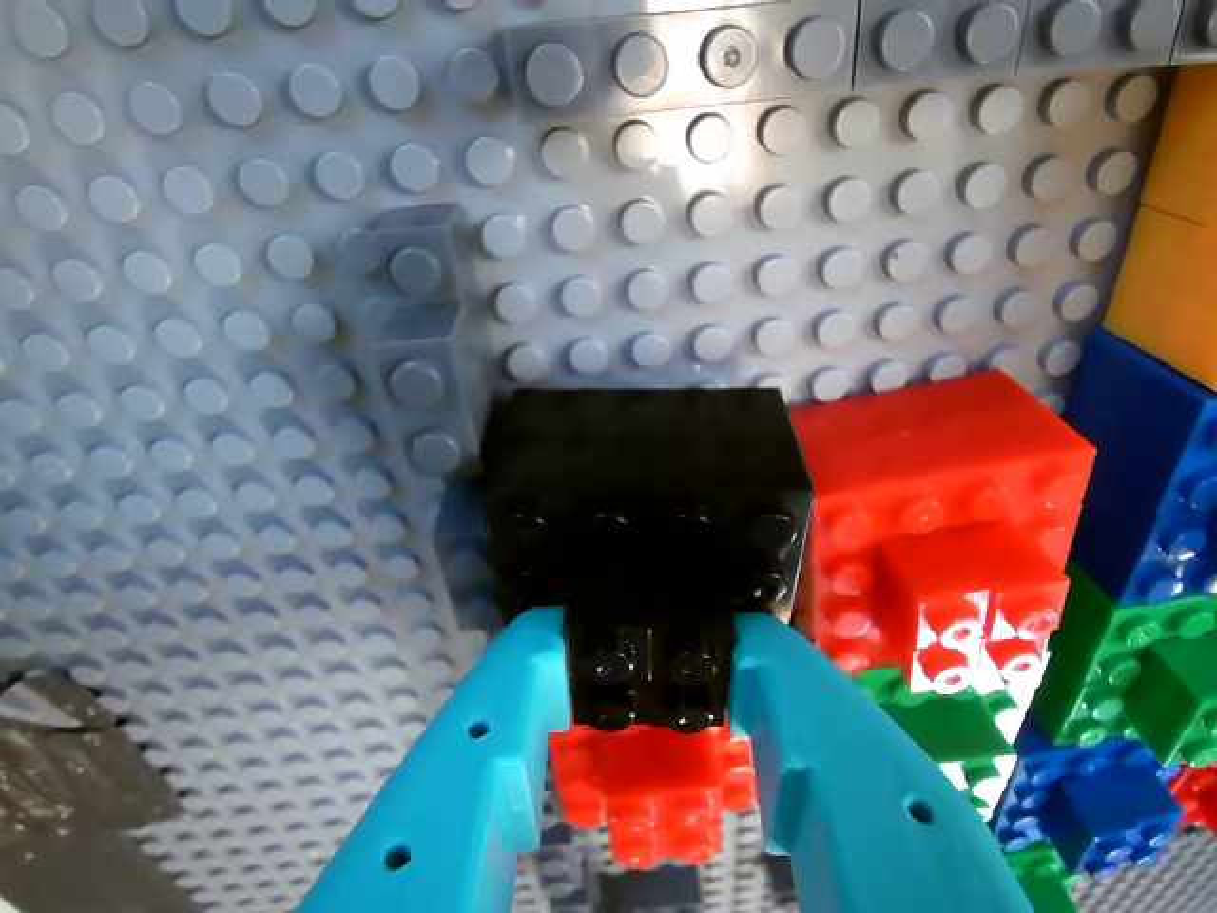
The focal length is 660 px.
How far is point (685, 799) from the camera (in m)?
0.082
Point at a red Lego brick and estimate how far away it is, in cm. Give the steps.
Pixel: (953, 476)
Edge pixels: (942, 384), (948, 690)
Size in the image = √((948 - 942)² + (690 - 384)²) = 306 px
True size ≈ 3.6 cm
Distance = focal length · true size / size in the image = 660 · 3.6 / 306 = 7.8 cm
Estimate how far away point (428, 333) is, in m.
0.060
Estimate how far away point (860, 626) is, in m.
0.079
